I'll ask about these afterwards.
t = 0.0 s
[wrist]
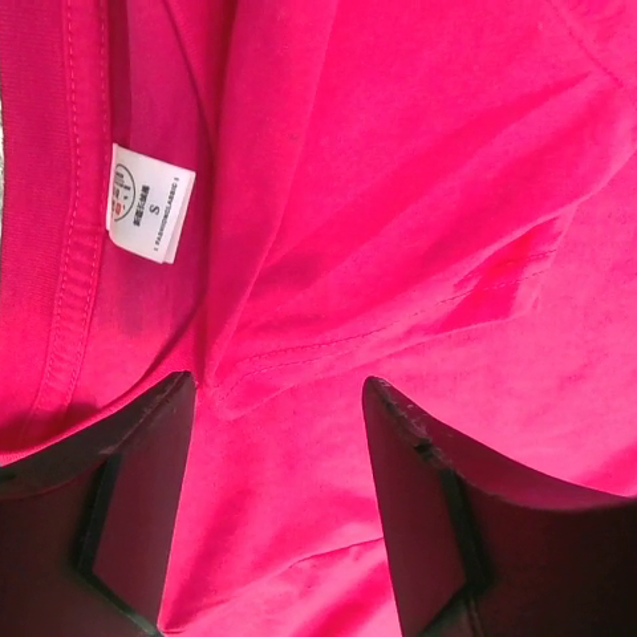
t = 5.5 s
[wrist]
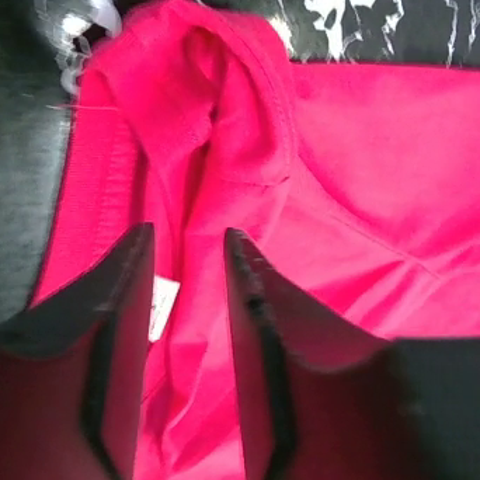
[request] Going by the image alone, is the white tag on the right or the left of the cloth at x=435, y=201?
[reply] left
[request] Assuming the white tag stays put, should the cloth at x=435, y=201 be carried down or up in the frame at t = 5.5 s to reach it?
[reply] down
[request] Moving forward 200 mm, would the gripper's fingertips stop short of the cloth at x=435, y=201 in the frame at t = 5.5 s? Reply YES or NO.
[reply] NO
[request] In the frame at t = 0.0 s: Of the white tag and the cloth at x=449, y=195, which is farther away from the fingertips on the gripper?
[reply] cloth
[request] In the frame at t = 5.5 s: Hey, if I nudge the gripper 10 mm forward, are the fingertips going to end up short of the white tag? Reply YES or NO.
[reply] YES
